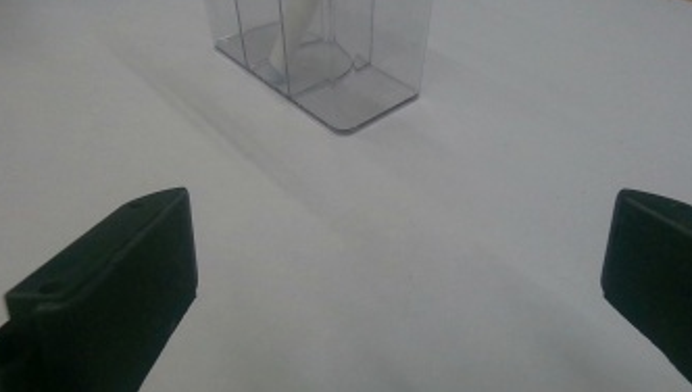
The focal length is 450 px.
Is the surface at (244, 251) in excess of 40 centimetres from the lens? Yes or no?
No.
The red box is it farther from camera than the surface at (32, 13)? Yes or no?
Not in frame.
